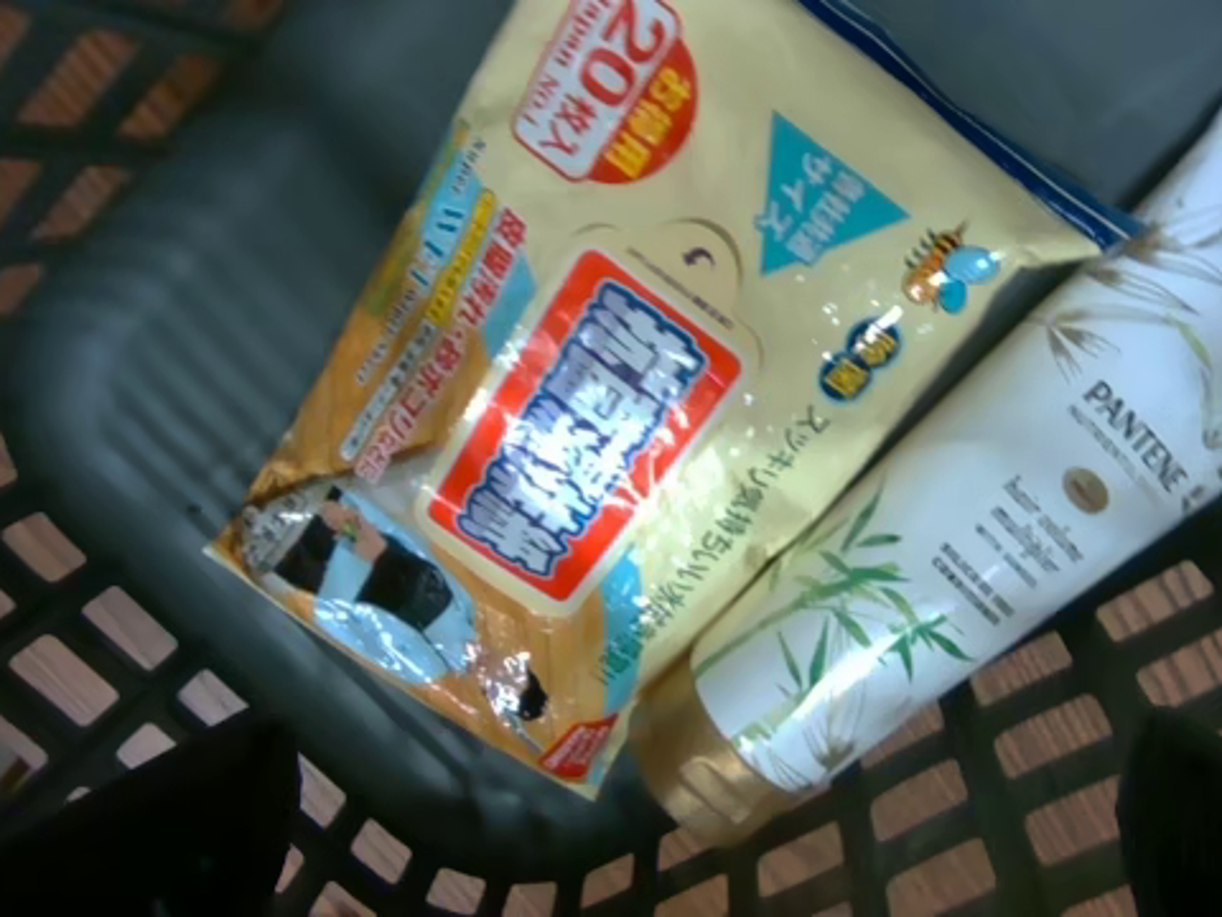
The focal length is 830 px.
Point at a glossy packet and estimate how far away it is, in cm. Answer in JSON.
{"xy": [721, 230], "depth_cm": 17.3}
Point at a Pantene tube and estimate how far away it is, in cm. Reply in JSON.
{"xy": [1218, 340], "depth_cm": 18.2}
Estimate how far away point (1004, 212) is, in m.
0.17
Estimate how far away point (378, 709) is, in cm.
27.4
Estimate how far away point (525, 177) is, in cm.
18.0
